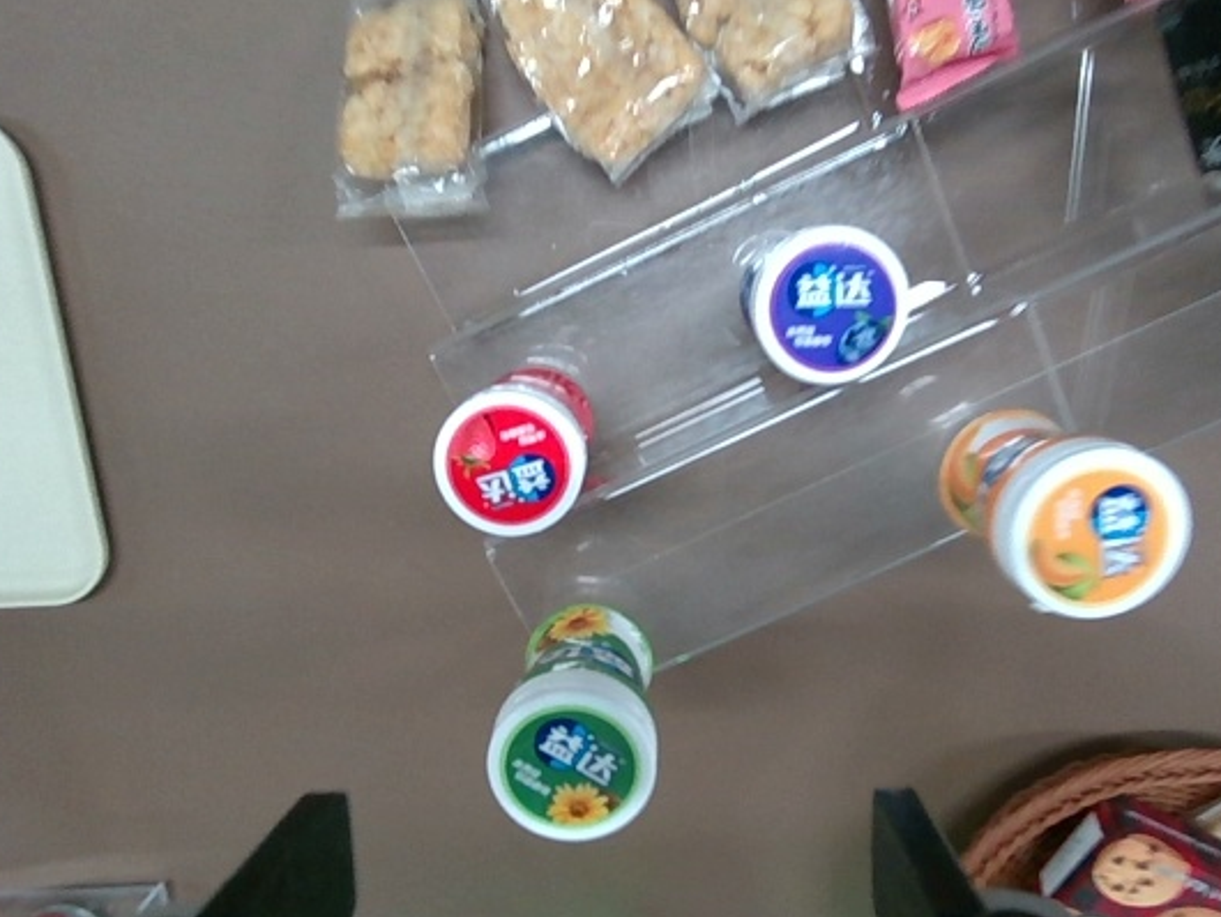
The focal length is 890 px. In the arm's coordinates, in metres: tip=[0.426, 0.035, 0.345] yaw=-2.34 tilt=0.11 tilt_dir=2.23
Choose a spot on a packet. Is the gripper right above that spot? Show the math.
Packet: at (623, 79)
Where the gripper would land: (669, 445)
Error right in the image ≈ -0.016 m
Error up in the image ≈ 0.181 m
Image right, in the arm's axes = (cos(yaw), sin(yaw)) = (cos(-2.34), sin(-2.34)) = (-0.696, -0.718)
Image up, in the arm's axes = (-sin(yaw), cos(yaw)) = (0.718, -0.696)
Move = error right × image right + error up × image up = -0.016 × (-0.696, -0.718) + 0.181 × (0.718, -0.696) = (0.141, -0.114) m
Target = tip + move = (0.426, 0.035) + (0.141, -0.114) = (0.567, -0.079) m
Distance to move = √(0.141² + (-0.114)²) = 0.181 m
Lined up (within 0.02 m)? 0.181 ≥ 0.02, so no
